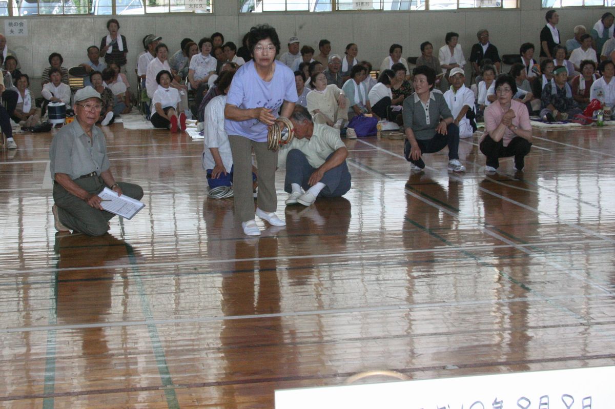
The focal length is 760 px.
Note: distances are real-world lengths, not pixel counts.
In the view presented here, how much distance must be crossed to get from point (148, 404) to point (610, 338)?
5.64ft

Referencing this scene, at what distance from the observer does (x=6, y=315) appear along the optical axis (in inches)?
128

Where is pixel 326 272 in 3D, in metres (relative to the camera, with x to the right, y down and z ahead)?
(0.10, 0.35, 3.86)

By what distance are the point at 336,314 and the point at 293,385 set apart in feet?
2.34

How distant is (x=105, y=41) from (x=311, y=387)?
1282 centimetres

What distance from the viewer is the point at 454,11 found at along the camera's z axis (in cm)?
1448

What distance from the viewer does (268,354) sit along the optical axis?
9.14 ft

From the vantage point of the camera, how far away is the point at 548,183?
6250mm

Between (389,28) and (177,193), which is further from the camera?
(389,28)

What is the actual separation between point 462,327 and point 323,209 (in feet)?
8.31

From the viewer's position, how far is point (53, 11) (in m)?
13.7

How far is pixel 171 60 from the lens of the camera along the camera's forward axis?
13.3m

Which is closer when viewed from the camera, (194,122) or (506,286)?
(506,286)

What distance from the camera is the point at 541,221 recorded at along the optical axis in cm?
492

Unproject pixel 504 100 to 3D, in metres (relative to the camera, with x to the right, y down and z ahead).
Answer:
(1.78, -0.94, 6.82)

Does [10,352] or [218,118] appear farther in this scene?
[218,118]

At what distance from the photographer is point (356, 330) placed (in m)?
3.01

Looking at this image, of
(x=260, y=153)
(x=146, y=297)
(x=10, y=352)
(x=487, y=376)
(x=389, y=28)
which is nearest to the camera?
(x=487, y=376)

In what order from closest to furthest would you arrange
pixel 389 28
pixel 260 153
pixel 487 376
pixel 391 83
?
pixel 487 376
pixel 260 153
pixel 391 83
pixel 389 28

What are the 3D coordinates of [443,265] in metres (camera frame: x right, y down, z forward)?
(0.71, 0.32, 3.95)

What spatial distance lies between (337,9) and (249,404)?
1267cm

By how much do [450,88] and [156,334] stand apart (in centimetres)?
719

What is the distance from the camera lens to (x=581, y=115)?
36.4 ft
